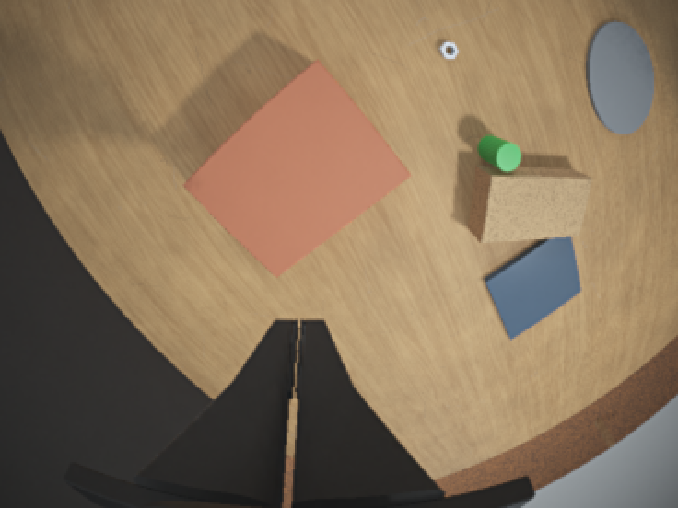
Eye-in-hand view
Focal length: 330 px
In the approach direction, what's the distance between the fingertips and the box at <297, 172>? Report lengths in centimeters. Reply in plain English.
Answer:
Projected onto the approach axis, the distance from the fingertips to the box at <297, 172> comes to 7.1cm.
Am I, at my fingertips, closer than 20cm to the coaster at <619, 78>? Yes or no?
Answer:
No
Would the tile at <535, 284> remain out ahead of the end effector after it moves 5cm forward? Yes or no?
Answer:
Yes
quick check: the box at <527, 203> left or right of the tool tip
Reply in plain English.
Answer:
For alignment with the box at <527, 203>, the direction of travel is right.
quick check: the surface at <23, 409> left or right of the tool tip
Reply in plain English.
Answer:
The lateral correction needed for the surface at <23, 409> is to the left.
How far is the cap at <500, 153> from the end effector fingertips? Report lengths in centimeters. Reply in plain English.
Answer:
Measured at the fingertips, my distance to the cap at <500, 153> is 15.0cm.
